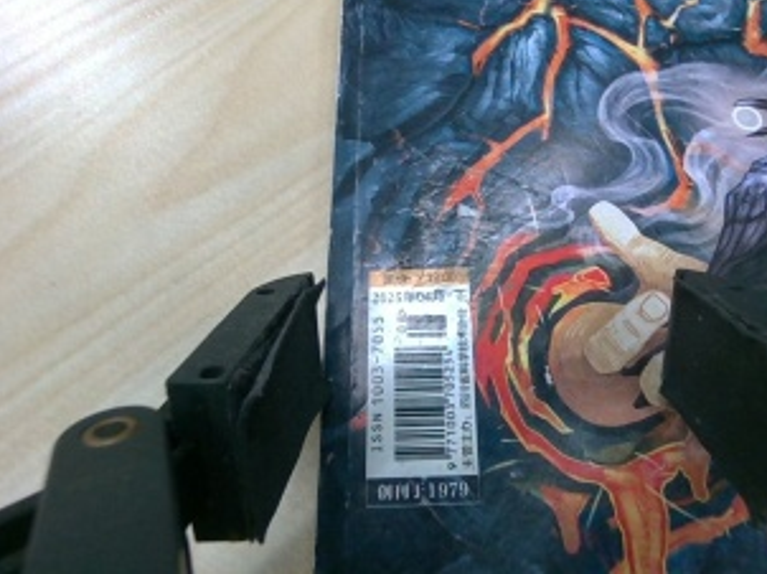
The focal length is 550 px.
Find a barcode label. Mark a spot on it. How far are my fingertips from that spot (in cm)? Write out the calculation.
Where the fingertips would meet: pixel (499, 306), depth ≈ 11.4 cm
Barcode label: pixel (420, 389), depth ≈ 9.4 cm
Forward = object depth - fingertip depth = 9.4 - 11.4 = -2.0 cm
Right of the fingertips ≈ -1.5 cm
Down from the fingertips ≈ 1.3 cm
Straight-line distance = sqrt(forward^2 + right^2 + down^2) = sqrt((-2.0)^2 + (-1.5)^2 + 1.3^2) = 2.8 cm
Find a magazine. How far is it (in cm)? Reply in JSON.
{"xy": [626, 156], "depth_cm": 11.4}
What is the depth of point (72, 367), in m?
0.112
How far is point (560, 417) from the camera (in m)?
0.092
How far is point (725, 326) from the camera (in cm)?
7.7
